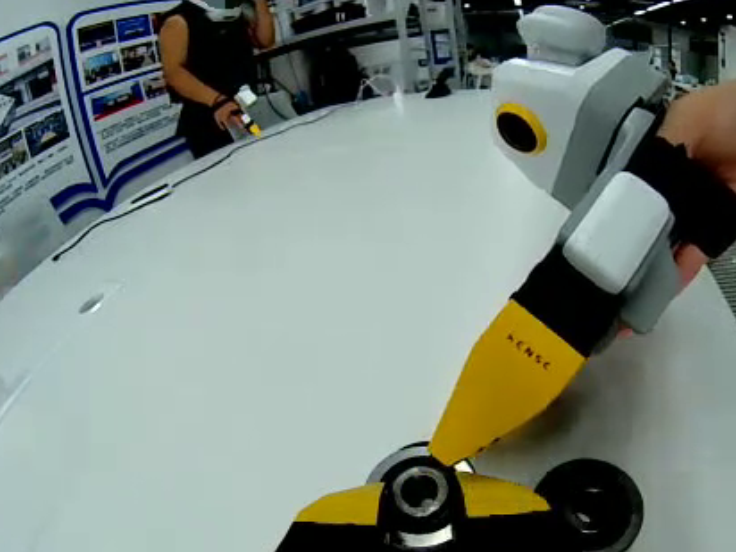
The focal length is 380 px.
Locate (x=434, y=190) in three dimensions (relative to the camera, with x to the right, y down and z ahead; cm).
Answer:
(7.2, -9.5, 40.6)

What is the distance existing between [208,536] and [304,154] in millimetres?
691

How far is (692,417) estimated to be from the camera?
0.119 meters

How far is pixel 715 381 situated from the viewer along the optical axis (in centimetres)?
12.9

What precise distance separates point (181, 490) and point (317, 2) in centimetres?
273.3

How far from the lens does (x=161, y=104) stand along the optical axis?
2.060 meters

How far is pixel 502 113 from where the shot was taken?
0.505 ft

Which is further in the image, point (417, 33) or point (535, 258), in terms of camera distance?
point (417, 33)

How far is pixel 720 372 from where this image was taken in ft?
0.431

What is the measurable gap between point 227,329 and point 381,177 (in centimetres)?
30.0

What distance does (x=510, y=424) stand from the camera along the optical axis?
0.321 feet

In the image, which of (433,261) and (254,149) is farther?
(254,149)

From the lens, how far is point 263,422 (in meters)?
0.181

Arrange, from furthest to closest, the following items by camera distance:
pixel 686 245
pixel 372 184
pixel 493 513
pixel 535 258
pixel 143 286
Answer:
pixel 372 184 > pixel 143 286 > pixel 535 258 > pixel 686 245 > pixel 493 513

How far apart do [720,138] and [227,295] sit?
1.101 ft

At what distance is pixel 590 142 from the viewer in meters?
0.128

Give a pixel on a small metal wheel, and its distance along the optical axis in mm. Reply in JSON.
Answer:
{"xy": [422, 490], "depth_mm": 116}

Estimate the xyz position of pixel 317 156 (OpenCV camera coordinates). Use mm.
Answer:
(-98, -223, 678)
